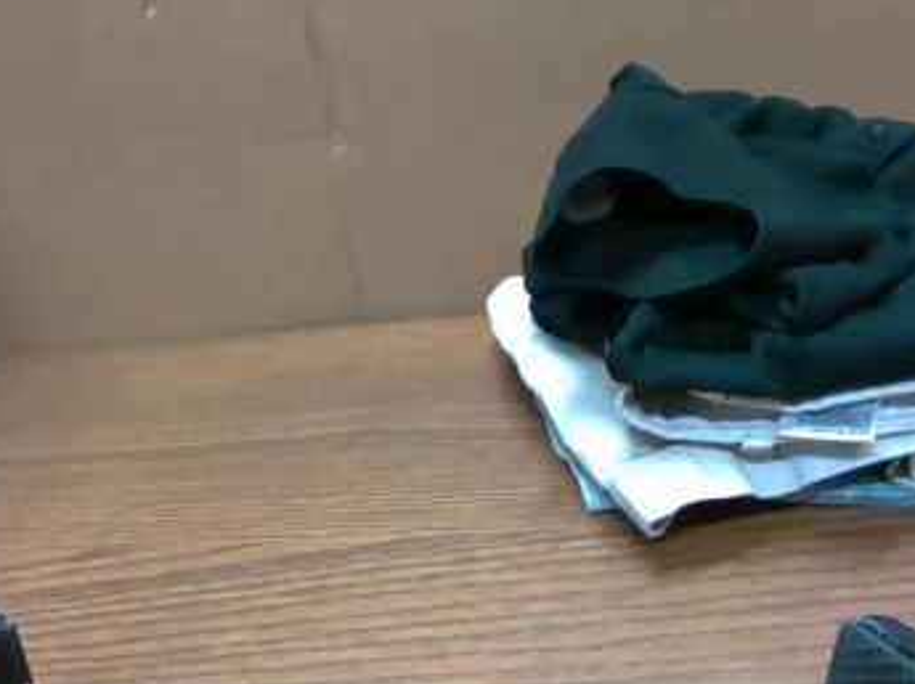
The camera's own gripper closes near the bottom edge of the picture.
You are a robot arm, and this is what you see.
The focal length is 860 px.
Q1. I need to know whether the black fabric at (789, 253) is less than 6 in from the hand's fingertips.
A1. no

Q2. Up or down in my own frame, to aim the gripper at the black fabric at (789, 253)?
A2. down

